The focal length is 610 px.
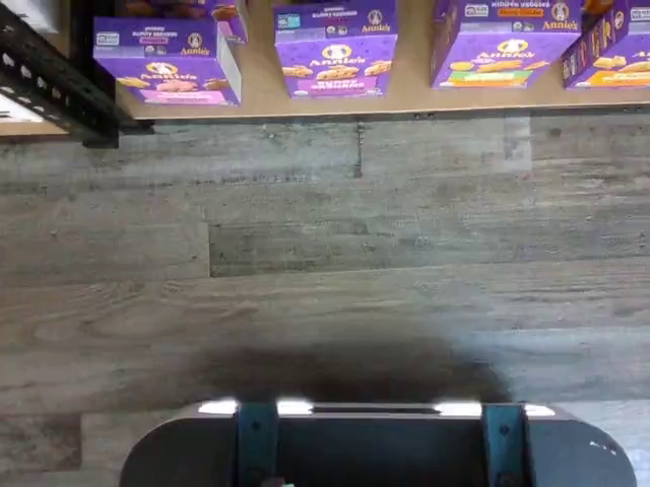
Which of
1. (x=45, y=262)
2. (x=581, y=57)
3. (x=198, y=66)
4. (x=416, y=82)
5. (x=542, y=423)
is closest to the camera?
(x=542, y=423)

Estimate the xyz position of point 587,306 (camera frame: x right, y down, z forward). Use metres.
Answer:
(0.384, 0.079, 0.931)

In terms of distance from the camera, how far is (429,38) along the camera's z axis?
0.887 meters

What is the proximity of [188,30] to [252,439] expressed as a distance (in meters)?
0.445

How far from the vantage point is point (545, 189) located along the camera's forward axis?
0.945m

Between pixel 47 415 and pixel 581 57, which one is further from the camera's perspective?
pixel 47 415

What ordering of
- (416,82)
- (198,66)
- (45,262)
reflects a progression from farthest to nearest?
1. (45,262)
2. (416,82)
3. (198,66)

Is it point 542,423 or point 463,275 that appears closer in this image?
point 542,423

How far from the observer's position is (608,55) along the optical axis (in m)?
0.761

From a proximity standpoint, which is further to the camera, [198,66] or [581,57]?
[581,57]

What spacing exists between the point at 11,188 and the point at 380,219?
0.572m

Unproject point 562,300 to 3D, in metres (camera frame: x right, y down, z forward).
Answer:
(0.346, 0.070, 0.933)

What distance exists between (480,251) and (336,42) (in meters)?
0.405

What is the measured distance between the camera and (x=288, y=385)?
92.7 cm

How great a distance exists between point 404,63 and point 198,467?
61.2 cm

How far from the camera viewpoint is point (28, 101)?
0.734 meters

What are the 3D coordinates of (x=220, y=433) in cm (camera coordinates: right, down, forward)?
(-10.7, 17.0, 58.4)

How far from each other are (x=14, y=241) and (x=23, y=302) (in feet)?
0.311

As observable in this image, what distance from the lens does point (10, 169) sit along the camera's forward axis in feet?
3.138

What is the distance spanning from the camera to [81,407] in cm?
92.9

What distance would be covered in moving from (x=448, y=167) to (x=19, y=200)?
0.664 metres

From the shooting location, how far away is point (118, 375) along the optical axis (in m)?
0.933

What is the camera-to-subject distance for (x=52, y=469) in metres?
0.924
